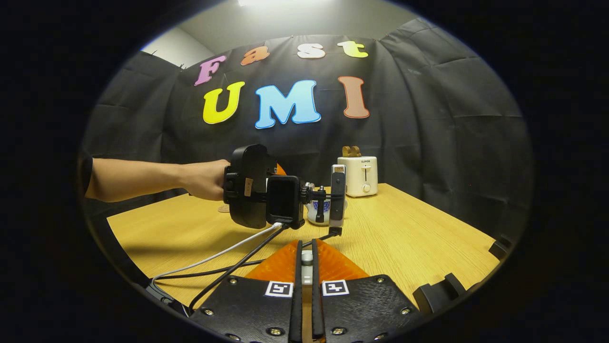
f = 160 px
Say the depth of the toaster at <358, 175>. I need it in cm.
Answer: 52.9 cm
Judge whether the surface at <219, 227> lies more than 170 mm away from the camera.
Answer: Yep
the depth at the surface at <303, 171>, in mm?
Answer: 783 mm
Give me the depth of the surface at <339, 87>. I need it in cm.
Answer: 70.5 cm
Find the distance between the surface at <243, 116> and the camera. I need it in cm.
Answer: 73.8 cm
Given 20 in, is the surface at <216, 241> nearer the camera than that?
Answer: Yep
